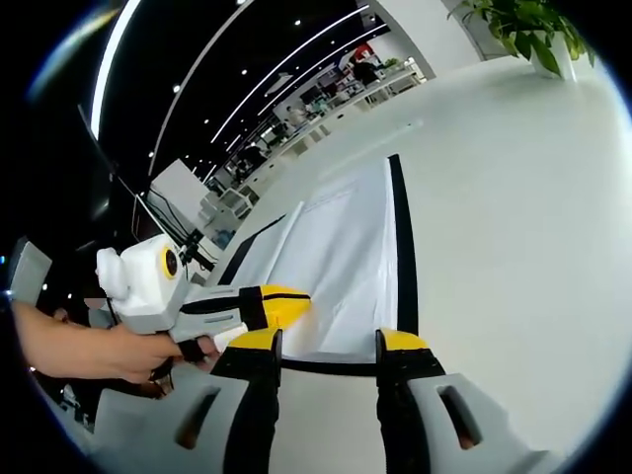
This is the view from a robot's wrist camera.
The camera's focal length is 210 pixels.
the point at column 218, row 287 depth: 19.7 cm
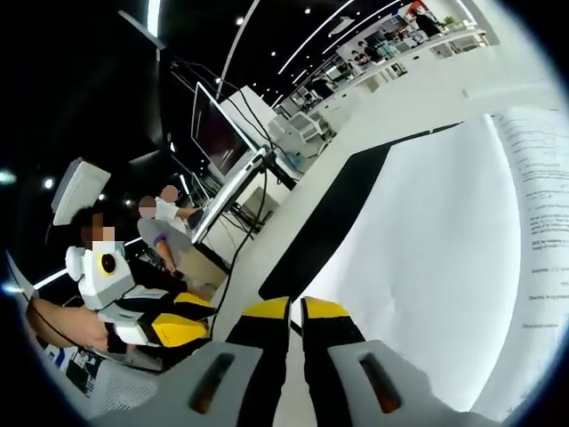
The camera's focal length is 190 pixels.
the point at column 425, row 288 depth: 9.8 cm
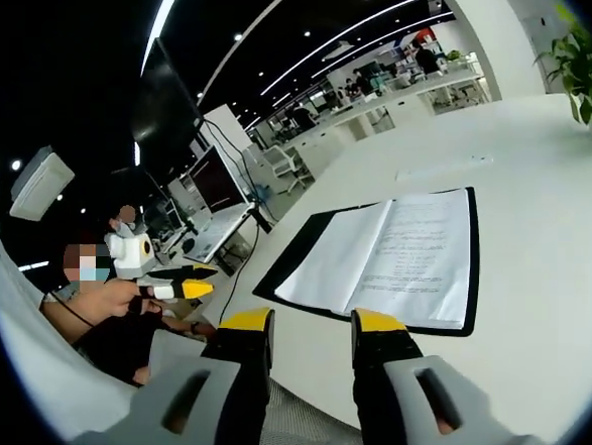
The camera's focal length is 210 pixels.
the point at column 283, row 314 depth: 39.8 cm
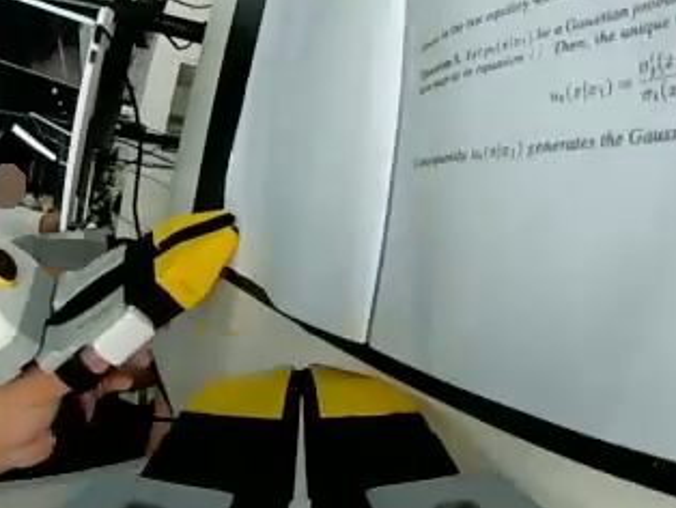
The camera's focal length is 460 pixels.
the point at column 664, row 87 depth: 4.7 cm
